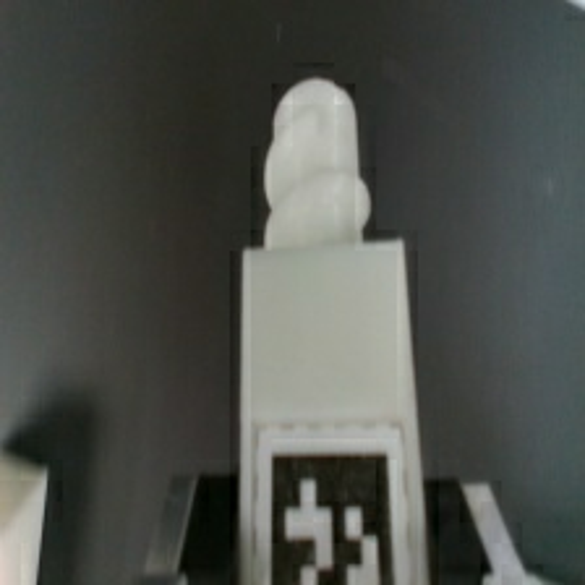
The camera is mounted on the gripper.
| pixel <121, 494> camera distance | 0.17 m |
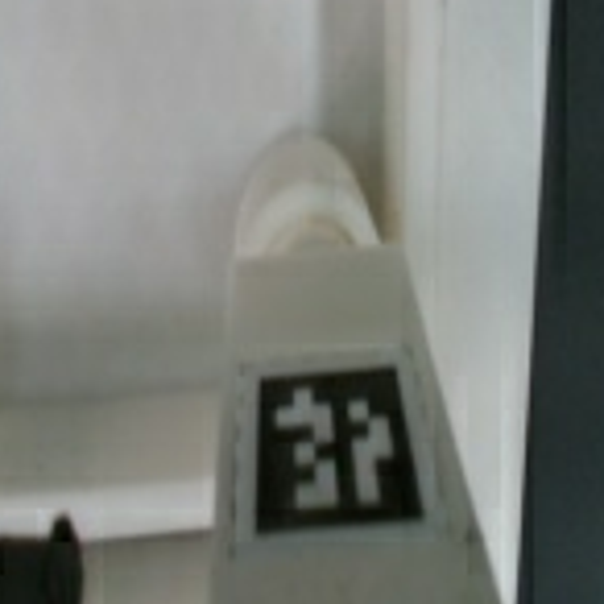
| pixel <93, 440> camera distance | 0.15 m |
